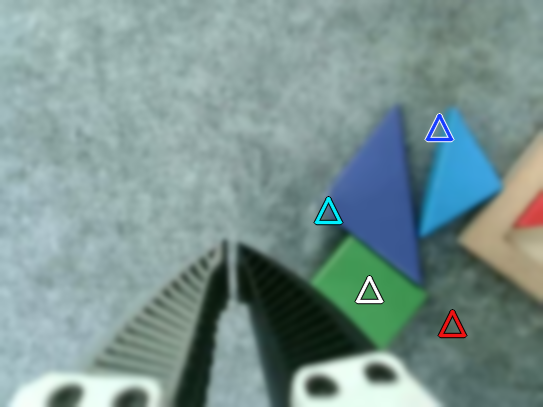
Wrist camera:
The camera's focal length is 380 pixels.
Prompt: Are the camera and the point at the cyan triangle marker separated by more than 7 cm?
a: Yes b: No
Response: a

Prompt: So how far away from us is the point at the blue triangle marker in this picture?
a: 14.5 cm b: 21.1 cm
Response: a

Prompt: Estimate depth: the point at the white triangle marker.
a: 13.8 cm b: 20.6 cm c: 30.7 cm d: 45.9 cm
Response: a

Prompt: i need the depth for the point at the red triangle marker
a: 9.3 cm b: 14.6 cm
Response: b

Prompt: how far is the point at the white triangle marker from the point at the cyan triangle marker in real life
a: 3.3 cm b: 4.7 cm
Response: a

